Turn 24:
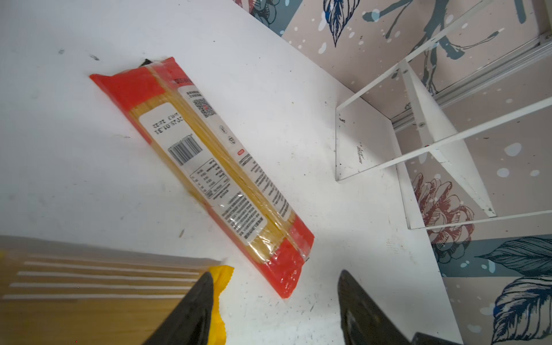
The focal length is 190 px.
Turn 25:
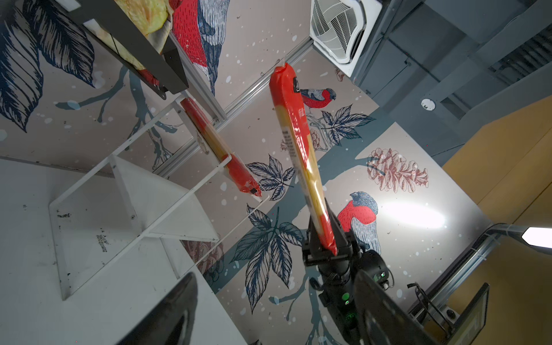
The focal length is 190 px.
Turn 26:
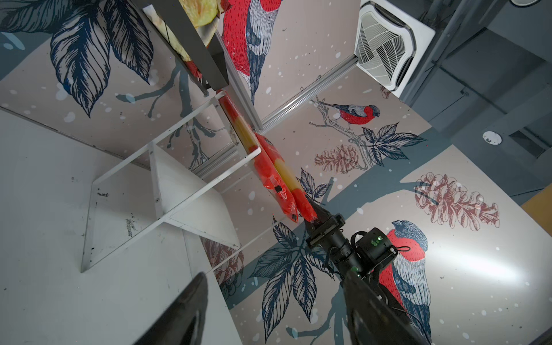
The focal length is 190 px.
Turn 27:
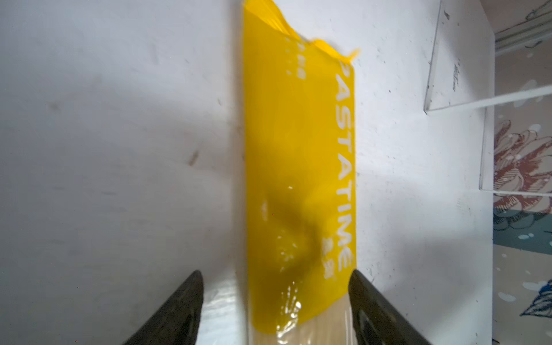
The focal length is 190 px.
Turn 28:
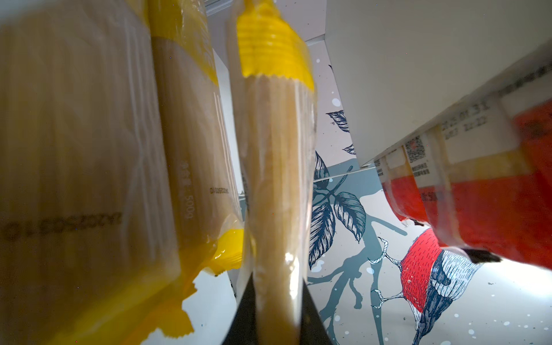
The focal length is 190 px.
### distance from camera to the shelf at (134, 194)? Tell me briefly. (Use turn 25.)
39.1 cm from the camera.

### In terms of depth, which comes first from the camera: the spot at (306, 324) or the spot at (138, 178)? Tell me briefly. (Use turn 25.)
The closer one is the spot at (138, 178).

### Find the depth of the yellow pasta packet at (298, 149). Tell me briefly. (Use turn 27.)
Around 11.6 cm.

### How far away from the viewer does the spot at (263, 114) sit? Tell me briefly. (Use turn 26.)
It's roughly 85.1 cm from the lens.

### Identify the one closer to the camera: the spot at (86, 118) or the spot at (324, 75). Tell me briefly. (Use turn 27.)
The spot at (86, 118) is closer to the camera.

